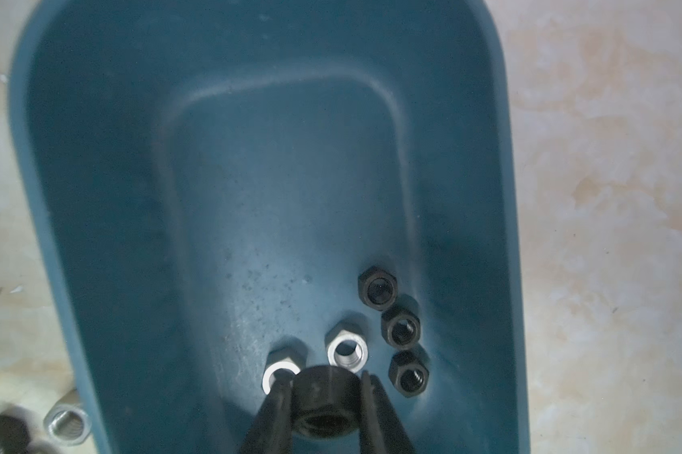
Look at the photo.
where is the black nut near (402, 329) relative to the shiny silver nut near (284, 360) in camera left/right, up/down, forward/back terms?
7.1 cm right; 1.4 cm up; 1.0 cm forward
Is the black nut near (402, 329) narrow enough to fit between fingers that open to 4.3 cm?
Yes
